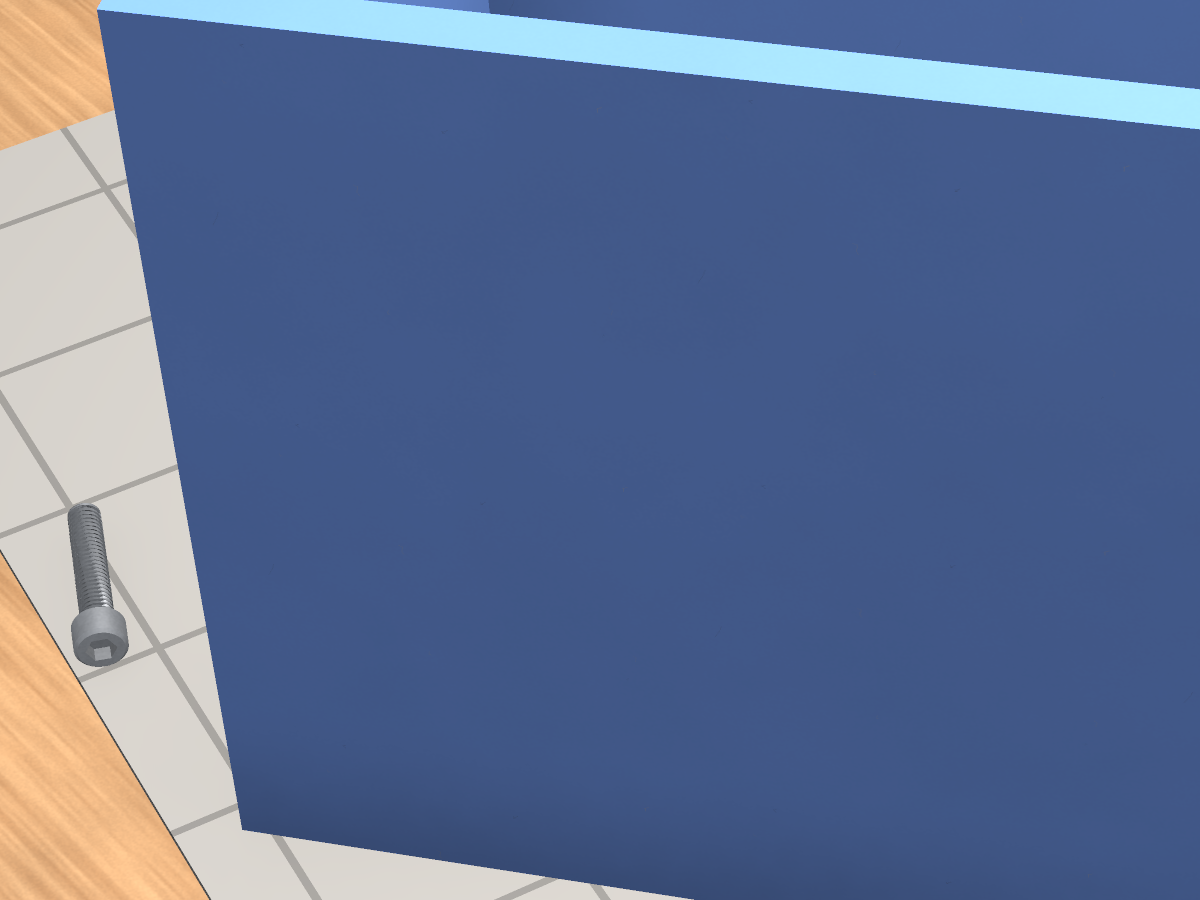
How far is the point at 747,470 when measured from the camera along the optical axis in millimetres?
724

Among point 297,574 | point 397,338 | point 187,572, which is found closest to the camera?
point 397,338

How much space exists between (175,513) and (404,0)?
144mm

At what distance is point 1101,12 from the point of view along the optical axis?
0.868 metres

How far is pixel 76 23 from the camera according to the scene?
1053mm

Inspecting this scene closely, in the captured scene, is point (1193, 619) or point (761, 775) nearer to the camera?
point (1193, 619)

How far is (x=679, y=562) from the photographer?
746mm

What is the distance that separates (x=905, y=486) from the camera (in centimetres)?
71.7

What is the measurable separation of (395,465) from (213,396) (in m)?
0.037

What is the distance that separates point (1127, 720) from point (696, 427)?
10.4 cm

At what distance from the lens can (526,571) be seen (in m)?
0.758

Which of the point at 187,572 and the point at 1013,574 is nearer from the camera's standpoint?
the point at 1013,574

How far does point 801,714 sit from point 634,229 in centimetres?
12.4

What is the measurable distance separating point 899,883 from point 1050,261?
0.174m

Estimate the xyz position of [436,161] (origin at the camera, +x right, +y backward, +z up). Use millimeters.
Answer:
(-29, -690, 51)

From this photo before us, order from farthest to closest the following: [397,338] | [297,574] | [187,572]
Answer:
[187,572], [297,574], [397,338]

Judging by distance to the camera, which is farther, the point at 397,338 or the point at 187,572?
the point at 187,572

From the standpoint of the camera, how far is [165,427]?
930 millimetres

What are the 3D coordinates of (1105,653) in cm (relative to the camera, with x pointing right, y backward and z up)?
(9.6, -73.5, -3.9)

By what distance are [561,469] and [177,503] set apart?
0.648 feet

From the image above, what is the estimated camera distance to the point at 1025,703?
74.9cm

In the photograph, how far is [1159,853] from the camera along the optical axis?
30.30 inches

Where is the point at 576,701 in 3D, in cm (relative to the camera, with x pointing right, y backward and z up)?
(-0.5, -78.1, -5.1)
